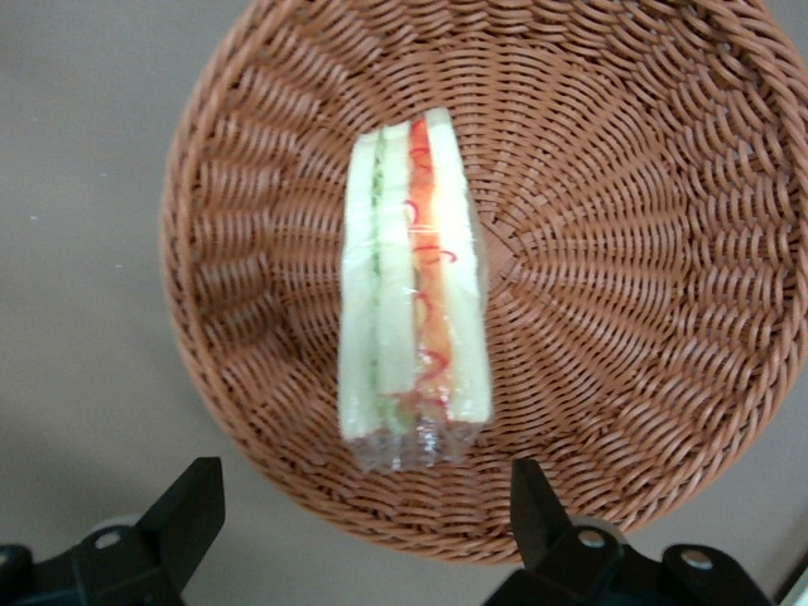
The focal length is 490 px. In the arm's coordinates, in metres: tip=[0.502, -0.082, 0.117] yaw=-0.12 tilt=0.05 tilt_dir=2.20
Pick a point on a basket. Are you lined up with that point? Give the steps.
Basket: pixel (633, 131)
Where the gripper would land: (371, 466)
Offset right in the picture ~ 0.124 m
Offset up in the picture ~ 0.128 m
Picture right, in the arm's axes = (cos(yaw), sin(yaw)) = (cos(-0.12), sin(-0.12)) = (0.993, -0.120)
Picture up, in the arm's axes = (-sin(yaw), cos(yaw)) = (0.120, 0.993)
Move = offset right * picture right + offset up * picture up = 0.124 * (0.993, -0.120) + 0.128 * (0.120, 0.993) = (0.138, 0.112) m
New position = tip + move = (0.502, -0.082) + (0.138, 0.112) = (0.640, 0.030) m
Length of the move = sqrt(0.138**2 + 0.112**2) = 0.178 m
Lined up (within 0.02 m)? 0.178 >= 0.02, so no
